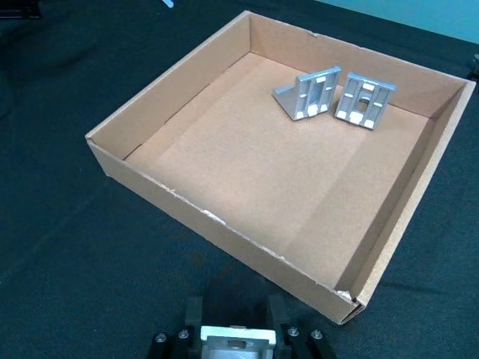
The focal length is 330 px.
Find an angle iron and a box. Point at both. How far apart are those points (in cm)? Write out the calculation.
Angle iron: pixel (236, 351), depth ≈ 15.8 cm
Box: pixel (194, 214), depth ≈ 20.4 cm
Gap across the image ≈ 6.7 cm
Depth gap = 20.4 - 15.8 = 4.6 cm
Total distance = √(gap across the image² + depth gap²) = √(6.7² + 4.6²) = 8.1 cm
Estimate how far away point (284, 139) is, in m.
0.27
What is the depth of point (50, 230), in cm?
23.6
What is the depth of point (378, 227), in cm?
22.2
